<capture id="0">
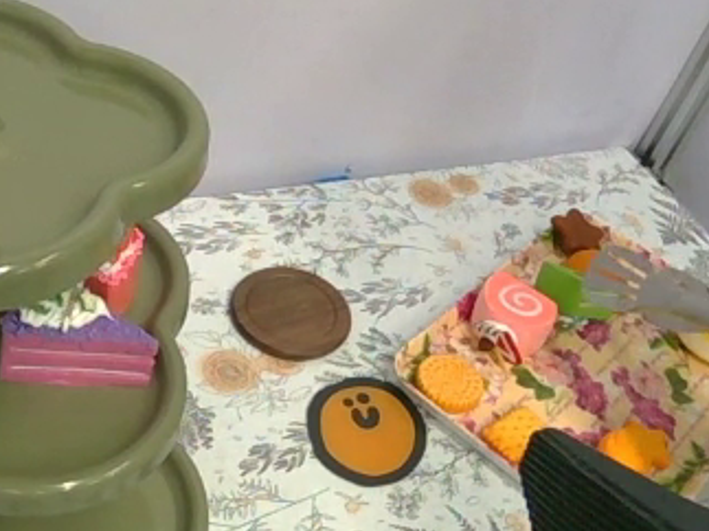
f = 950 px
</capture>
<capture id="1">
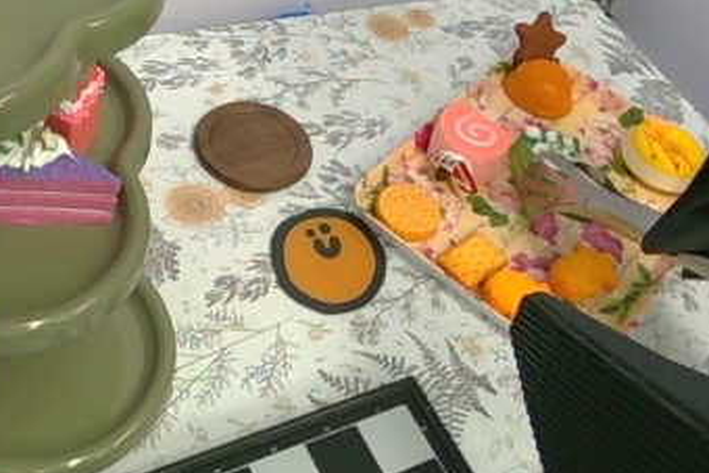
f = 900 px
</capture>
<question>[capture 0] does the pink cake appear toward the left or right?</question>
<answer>left</answer>
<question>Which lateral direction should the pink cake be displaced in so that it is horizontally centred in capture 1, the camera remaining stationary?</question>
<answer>right</answer>
